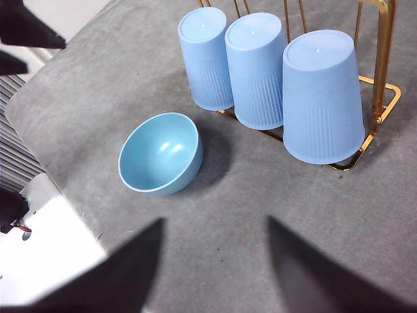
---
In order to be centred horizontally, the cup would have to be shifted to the left.
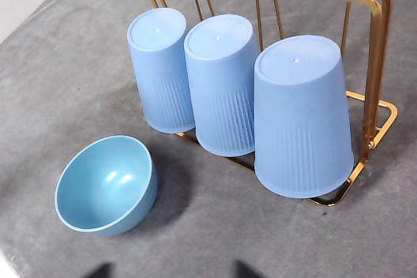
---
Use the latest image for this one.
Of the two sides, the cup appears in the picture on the right.
